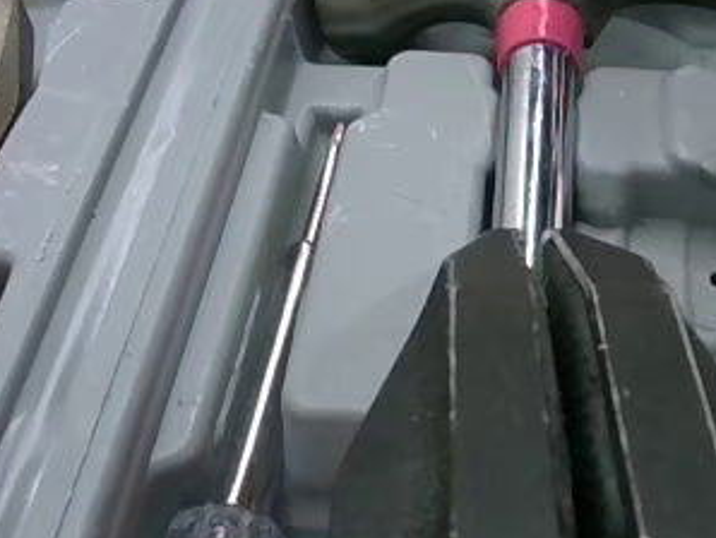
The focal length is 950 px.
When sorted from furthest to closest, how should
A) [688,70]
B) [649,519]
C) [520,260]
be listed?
[688,70] > [520,260] > [649,519]

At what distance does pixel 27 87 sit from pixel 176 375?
64mm

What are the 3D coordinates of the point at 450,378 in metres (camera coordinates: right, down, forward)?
(0.007, 0.008, 0.072)

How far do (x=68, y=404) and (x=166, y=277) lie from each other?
1.9 centimetres

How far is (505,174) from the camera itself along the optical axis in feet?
0.399

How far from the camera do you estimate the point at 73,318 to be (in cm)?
11.5

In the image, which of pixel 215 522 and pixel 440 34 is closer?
pixel 215 522

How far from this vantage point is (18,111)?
14.7cm

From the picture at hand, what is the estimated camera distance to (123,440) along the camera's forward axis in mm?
103

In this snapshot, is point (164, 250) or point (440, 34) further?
point (440, 34)

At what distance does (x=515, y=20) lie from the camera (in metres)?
0.133

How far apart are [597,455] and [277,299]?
6.4 centimetres

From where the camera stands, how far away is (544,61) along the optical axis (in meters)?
0.128

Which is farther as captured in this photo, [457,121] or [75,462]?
[457,121]

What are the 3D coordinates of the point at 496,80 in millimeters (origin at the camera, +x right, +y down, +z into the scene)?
(20, -27, 136)

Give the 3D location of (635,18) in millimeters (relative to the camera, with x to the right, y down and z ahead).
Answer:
(45, -41, 152)

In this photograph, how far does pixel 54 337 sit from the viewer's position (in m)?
0.114

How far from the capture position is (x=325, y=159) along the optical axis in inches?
5.35

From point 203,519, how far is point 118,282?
0.103ft

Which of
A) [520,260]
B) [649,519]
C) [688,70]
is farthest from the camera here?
[688,70]

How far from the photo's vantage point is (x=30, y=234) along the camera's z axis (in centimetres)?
12.3

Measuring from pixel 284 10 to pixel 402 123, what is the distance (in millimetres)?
29
